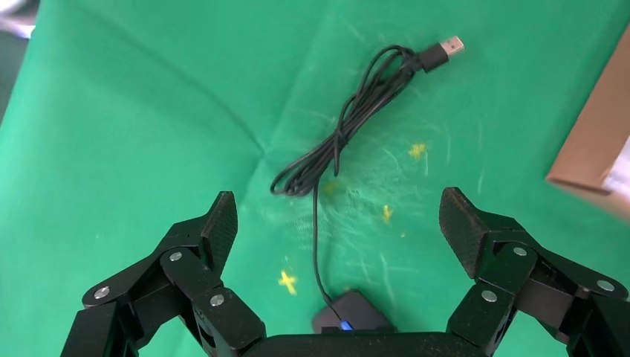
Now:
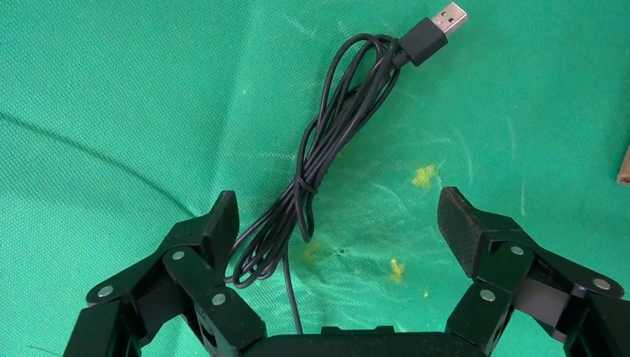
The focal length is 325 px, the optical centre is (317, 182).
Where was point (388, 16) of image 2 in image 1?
[413, 36]
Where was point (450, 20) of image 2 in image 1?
[452, 47]
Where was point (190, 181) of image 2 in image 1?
[262, 122]
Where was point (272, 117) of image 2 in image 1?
[324, 89]
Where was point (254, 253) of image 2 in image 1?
[296, 180]
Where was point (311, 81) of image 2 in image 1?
[355, 69]
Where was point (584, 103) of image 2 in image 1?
[533, 120]
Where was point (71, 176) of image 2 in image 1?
[186, 104]
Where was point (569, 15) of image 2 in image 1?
[532, 57]
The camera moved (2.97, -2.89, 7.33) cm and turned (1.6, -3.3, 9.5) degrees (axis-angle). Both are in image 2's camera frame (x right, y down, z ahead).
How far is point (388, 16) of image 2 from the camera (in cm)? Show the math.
Same point in image 1: (413, 36)
Lens distortion: small
Without the rotation = (413, 36) rotated by (-1.6, 3.3, -9.5) degrees = (407, 29)
Disparity in x = 407 − 388 = 19 px
Pixels from centre = 407 − 317 = 90 px
Depth = (focal length × move right − pixels from centre × move ahead) / disparity = (325 × 2.97 − 90 × 7.33) / 19 = (965.25 − 659.7) / 19 = 305.55 / 19 = 16.1 cm
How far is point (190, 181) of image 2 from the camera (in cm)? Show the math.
Same point in image 1: (262, 122)
Lens distortion: small
Without the rotation = (262, 122) rotated by (-1.6, 3.3, -9.5) degrees = (273, 140)
Disparity in x = 273 − 190 = 83 px
Pixels from centre = 273 − 317 = -44 px
Depth = (focal length × move right − pixels from centre × move ahead) / disparity = (325 × 2.97 − (-44) × 7.33) / 83 = (965.25 − (-322.52)) / 83 = 1287.77 / 83 = 15.5 cm
